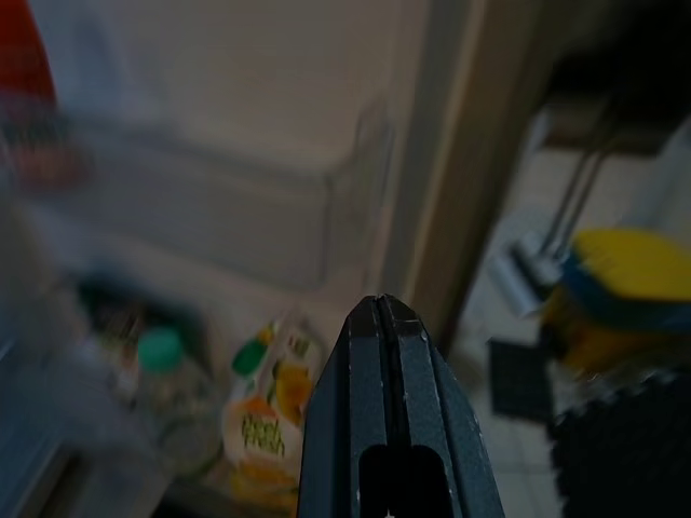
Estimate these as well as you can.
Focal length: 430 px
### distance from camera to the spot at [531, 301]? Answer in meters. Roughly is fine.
1.07 meters

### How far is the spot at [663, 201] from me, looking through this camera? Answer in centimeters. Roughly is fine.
95 centimeters

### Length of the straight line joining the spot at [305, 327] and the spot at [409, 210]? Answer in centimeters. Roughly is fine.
16 centimeters

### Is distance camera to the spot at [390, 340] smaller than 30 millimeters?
no

